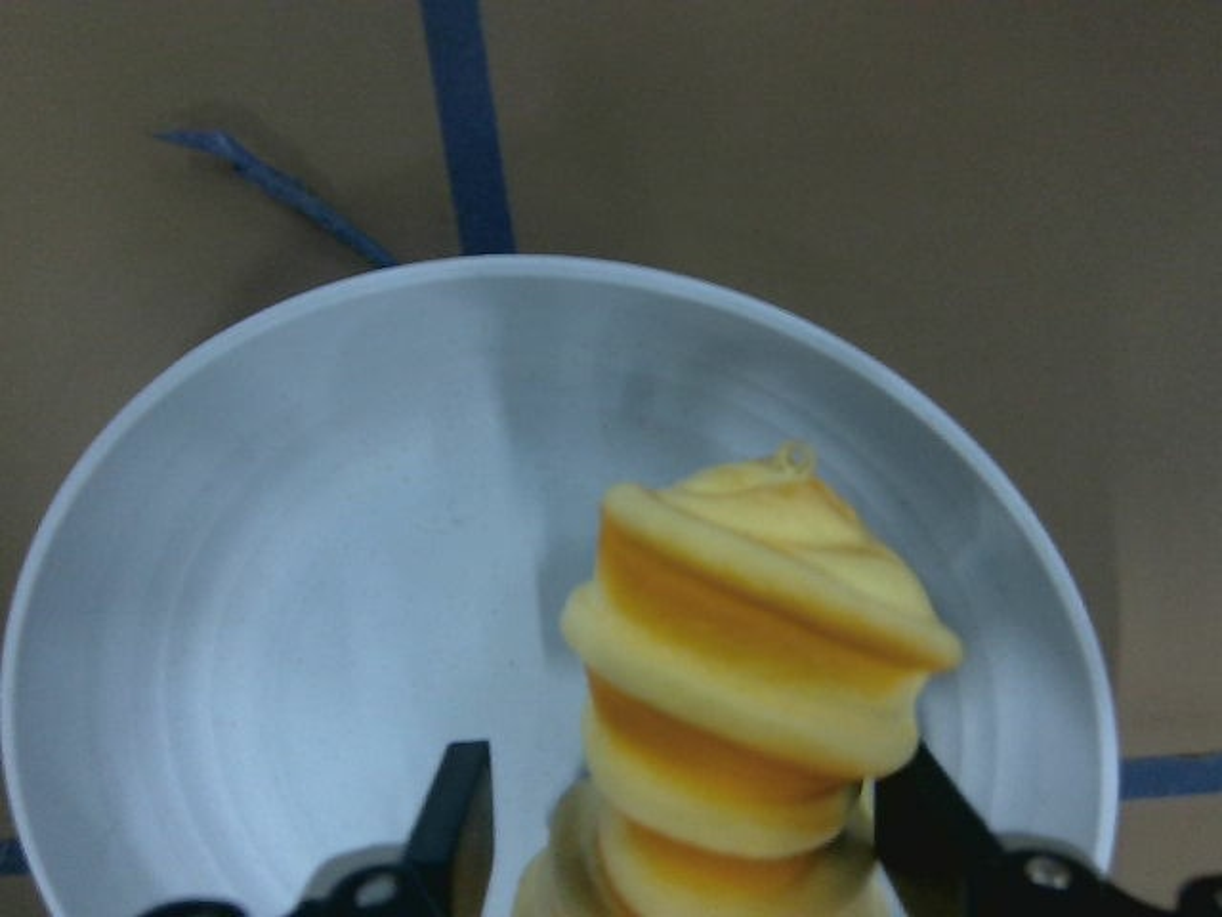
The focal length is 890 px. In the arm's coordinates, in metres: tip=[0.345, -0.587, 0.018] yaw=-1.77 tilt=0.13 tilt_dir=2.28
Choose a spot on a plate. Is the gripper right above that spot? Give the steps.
Plate: pixel (298, 574)
Where the gripper would land: (680, 780)
Error right in the image ≈ -0.075 m
Error up in the image ≈ 0.034 m
Image right, in the arm's axes = (cos(yaw), sin(yaw)) = (cos(-1.77), sin(-1.77)) = (-0.198, -0.980)
Image up, in the arm's axes = (-sin(yaw), cos(yaw)) = (0.980, -0.198)
Move = error right × image right + error up × image up = -0.075 × (-0.198, -0.980) + 0.034 × (0.980, -0.198) = (0.048, 0.067) m
Goal = tip + move = (0.345, -0.587) + (0.048, 0.067) = (0.393, -0.520) m
Distance to move = √(0.048² + 0.067²) = 0.082 m
Lined up (within 0.02 m)? 0.082 ≥ 0.02, so no
